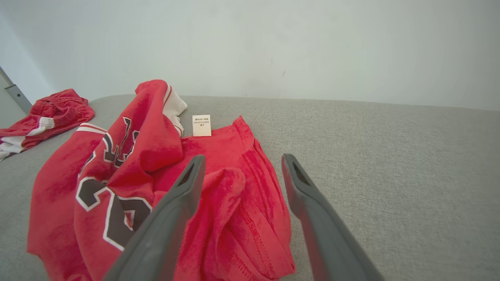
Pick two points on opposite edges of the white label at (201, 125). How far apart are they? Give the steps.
Real size ≈ 3.1 cm
Endpoints: (201, 115), (202, 136)
Apparent size = sqrt((202 - 201)^2 + (136 - 115)^2) = 21 px
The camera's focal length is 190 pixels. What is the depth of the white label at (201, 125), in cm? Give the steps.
Depth = focal length * real size / apparent size = 190 * 3.1 / 21 = 28.0 cm
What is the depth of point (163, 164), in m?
0.227
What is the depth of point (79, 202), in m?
0.149
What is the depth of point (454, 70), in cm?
41.6
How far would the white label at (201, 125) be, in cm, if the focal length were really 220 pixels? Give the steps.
Depth = focal length * real size / apparent size = 220 * 3.1 / 21 = 32.5 cm
